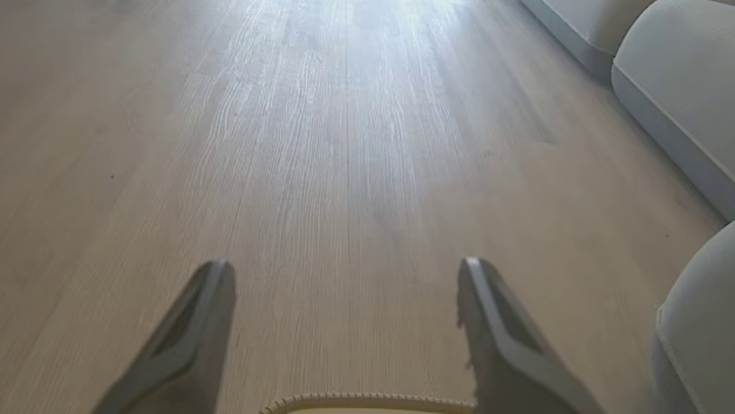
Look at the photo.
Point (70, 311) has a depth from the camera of 700 millimetres.
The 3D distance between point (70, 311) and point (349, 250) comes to 399 millimetres.
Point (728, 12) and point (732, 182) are 542 millimetres apart.
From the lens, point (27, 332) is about 665 millimetres away.
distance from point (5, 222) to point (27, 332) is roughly 217 millimetres
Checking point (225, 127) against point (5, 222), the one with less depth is point (5, 222).
